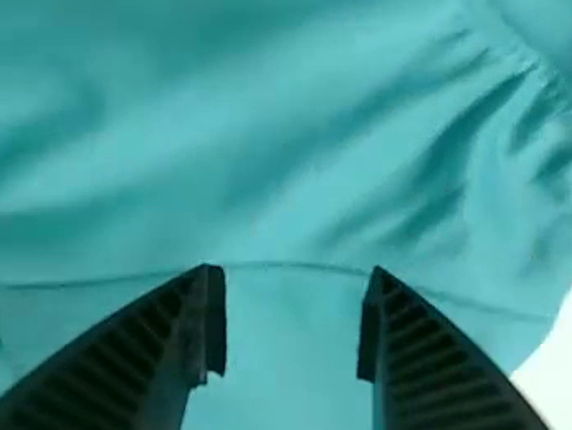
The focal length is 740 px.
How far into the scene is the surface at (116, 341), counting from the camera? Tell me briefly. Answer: In this image, the depth of the surface at (116, 341) is roughly 11.0 centimeters.
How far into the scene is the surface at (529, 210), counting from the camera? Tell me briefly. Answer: In this image, the depth of the surface at (529, 210) is roughly 18.1 centimeters.
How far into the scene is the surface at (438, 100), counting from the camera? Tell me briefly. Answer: In this image, the depth of the surface at (438, 100) is roughly 17.2 centimeters.
